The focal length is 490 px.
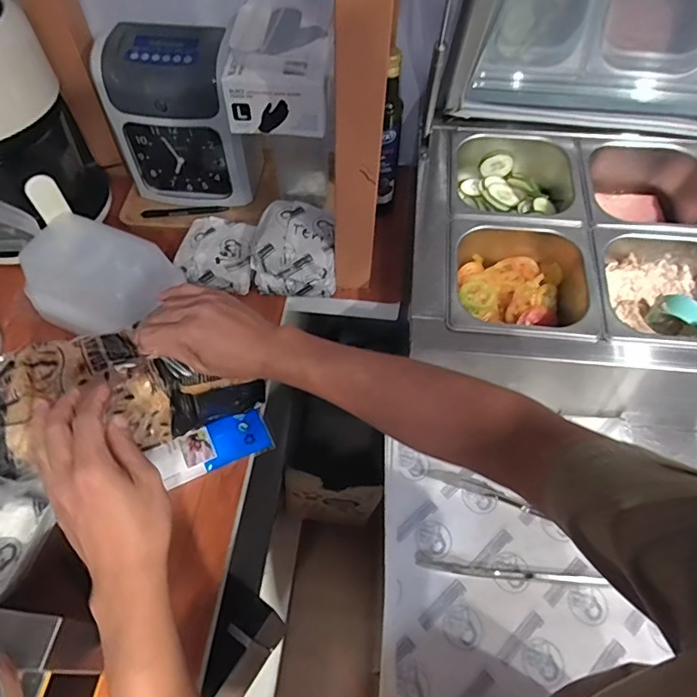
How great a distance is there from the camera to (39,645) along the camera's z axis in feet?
1.157

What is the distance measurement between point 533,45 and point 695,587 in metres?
0.761

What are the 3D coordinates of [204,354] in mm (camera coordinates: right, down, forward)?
(-131, 6, 448)

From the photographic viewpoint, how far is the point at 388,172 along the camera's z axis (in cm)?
72.3

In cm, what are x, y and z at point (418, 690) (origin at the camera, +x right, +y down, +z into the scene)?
(7.0, 34.4, 49.5)

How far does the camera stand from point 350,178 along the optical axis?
55.4 centimetres

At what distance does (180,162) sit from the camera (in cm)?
72.1

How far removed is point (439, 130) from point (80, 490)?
65.2cm

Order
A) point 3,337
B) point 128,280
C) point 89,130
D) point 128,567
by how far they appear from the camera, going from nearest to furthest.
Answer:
1. point 128,567
2. point 128,280
3. point 3,337
4. point 89,130

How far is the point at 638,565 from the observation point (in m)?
0.270

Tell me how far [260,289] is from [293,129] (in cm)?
21.2

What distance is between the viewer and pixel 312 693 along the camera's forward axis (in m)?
1.187

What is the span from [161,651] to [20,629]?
12.4cm

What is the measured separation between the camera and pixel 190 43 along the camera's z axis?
638 millimetres

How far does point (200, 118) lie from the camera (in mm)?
660

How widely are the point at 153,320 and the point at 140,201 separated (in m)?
0.410

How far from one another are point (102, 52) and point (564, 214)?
25.21 inches

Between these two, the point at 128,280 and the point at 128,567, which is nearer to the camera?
the point at 128,567

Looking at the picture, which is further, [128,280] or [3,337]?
[3,337]

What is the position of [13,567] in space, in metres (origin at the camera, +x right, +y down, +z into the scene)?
(-0.303, 0.198, 0.446)

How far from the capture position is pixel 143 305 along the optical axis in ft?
1.900

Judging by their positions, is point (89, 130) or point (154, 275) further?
point (89, 130)

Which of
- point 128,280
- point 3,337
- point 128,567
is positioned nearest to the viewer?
point 128,567
